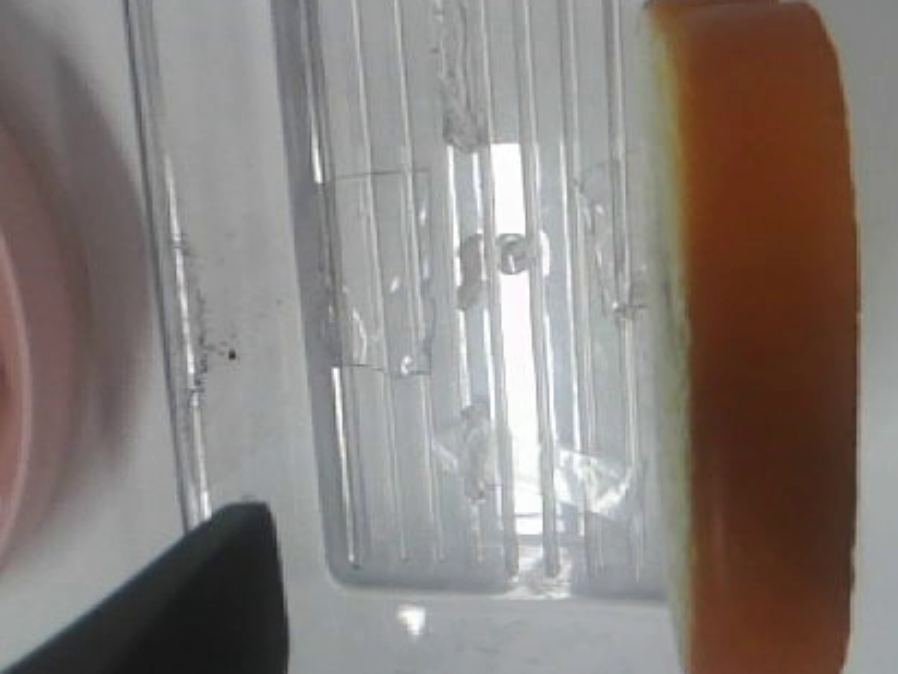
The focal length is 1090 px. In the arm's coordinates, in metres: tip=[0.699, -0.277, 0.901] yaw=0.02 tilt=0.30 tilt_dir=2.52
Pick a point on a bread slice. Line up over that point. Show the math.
Bread slice: pixel (755, 345)
Spot straight below the gripper: (725, 300)
Offset right in the image: about 0.016 m
Offset up in the image: about 0.025 m, ignoring height (the point only appears below the landing spot because of the viewpoint)
Image right, in the arm's axes = (cos(yaw), sin(yaw)) = (cos(0.02), sin(0.02)) = (1.000, 0.020)
Image up, in the arm's axes = (-sin(yaw), cos(yaw)) = (-0.020, 1.000)
Move = offset right * image right + offset up * image up = 0.016 * (1.000, 0.020) + 0.025 * (-0.020, 1.000) = (0.015, 0.025) m
Goal = tip + move = (0.699, -0.277) + (0.015, 0.025) = (0.714, -0.252) m
Length of the move = sqrt(0.015^2 + 0.025^2) = 0.029 m
Already lined up (within 0.02 m)? 0.029 >= 0.02, so no
